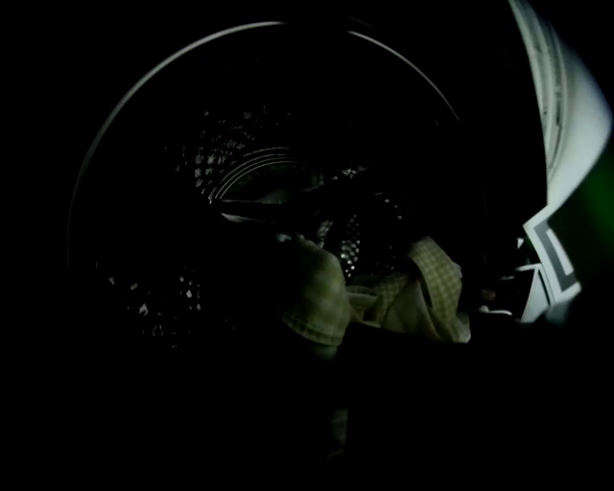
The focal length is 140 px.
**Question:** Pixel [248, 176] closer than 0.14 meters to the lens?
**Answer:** No.

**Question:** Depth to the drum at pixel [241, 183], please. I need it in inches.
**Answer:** Roughly 13.3 inches from the viewpoint.

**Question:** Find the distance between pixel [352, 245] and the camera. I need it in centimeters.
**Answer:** About 45.9 centimeters.

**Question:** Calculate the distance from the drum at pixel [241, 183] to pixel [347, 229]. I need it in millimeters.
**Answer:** Somewhere around 337 millimeters.

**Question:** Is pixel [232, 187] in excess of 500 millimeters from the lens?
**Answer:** No.

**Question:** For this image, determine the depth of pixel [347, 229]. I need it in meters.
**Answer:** Roughly 0.445 meters from the viewpoint.

